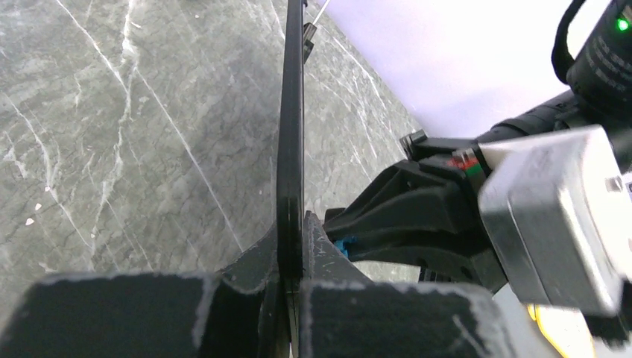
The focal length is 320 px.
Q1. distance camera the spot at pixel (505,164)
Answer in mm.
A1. Approximately 109 mm.

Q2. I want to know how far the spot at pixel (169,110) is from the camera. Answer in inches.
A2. Depth: 11.8 in.

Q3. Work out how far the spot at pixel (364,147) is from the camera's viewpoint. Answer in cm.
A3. About 48.4 cm from the camera.

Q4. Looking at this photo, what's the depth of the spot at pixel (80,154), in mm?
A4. The depth is 238 mm.

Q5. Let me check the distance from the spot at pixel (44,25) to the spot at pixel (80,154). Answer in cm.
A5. ~11.5 cm

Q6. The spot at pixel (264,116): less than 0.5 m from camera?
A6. yes

